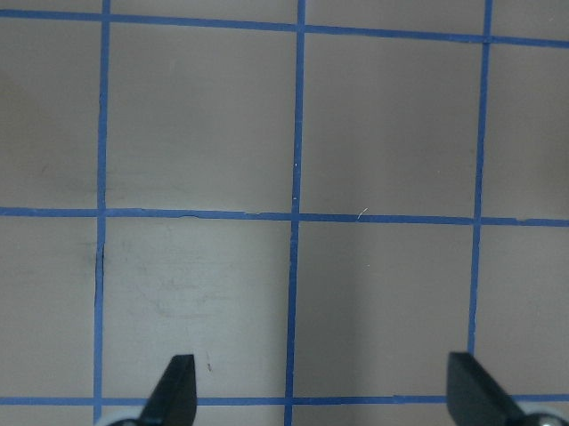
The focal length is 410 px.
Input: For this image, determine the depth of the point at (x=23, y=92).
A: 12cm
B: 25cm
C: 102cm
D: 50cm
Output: D: 50cm
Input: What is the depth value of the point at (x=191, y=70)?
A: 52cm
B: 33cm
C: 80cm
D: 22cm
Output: A: 52cm
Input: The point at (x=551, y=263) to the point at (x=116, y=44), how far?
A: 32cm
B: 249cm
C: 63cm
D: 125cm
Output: C: 63cm
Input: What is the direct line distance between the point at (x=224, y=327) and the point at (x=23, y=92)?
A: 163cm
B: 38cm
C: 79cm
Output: B: 38cm
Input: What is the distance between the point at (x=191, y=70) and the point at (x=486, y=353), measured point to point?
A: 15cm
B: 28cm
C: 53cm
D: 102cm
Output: C: 53cm
